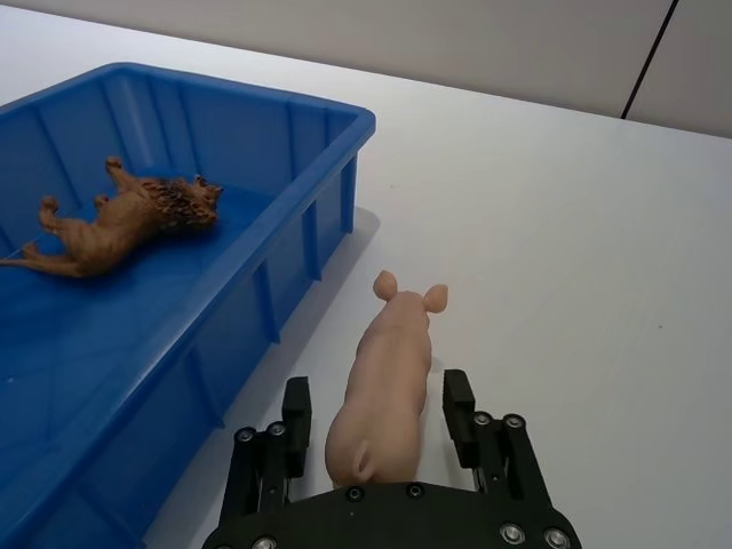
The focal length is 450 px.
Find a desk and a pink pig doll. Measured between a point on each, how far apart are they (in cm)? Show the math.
Desk: pixel (549, 251), depth ≈ 28.4 cm
Pink pig doll: pixel (395, 332), depth ≈ 17.2 cm
Offset across the image ≈ 11.2 cm
Depth offset = 28.4 − 17.2 = 11.2 cm
Total distance = √(offset across the image² + depth offset²) = √(11.2² + 11.2²) = 15.8 cm
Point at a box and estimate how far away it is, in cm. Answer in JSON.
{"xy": [343, 120], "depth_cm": 25.0}
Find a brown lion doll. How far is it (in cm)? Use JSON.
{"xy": [120, 219], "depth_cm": 23.7}
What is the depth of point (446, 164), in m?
0.355
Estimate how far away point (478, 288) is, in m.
0.255
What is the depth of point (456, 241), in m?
0.285
